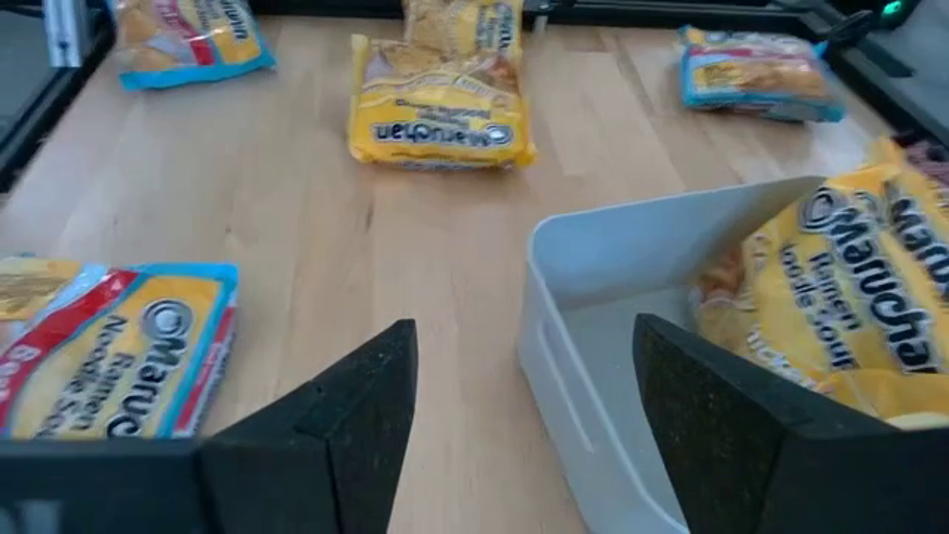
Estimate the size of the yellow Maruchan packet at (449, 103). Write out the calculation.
Physical size ≈ 12.9 cm
Opposite edges: (351, 100), (527, 107)
Size in the image = √((527 - 351)² + (107 - 100)²) = 176 px
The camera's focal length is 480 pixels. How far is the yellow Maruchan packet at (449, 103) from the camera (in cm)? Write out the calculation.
Depth = focal length × physical size / size in the image = 480 × 12.9 / 176 = 35.2 cm
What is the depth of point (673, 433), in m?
0.087
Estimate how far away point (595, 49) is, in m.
0.497
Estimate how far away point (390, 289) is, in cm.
28.8
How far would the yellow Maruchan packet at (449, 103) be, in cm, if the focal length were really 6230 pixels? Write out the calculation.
Depth = focal length × physical size / size in the image = 6230 × 12.9 / 176 = 456.6 cm
